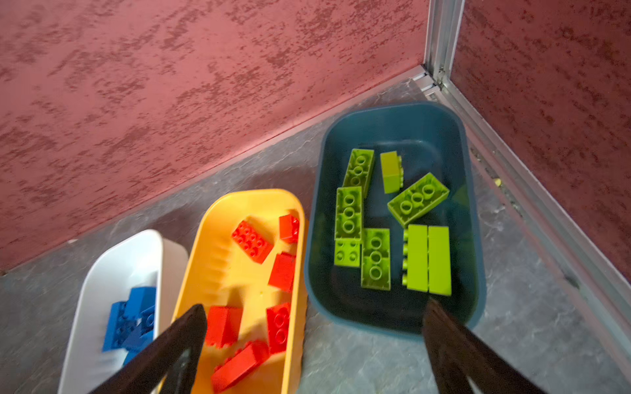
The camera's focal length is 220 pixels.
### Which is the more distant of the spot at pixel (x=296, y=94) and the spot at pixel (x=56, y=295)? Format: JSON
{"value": "spot at pixel (x=56, y=295)"}

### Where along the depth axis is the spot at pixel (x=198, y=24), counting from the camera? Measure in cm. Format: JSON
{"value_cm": 27.6}

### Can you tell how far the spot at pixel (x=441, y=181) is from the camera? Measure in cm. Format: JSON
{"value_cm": 28.6}

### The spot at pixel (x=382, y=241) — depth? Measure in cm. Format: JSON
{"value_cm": 26.7}

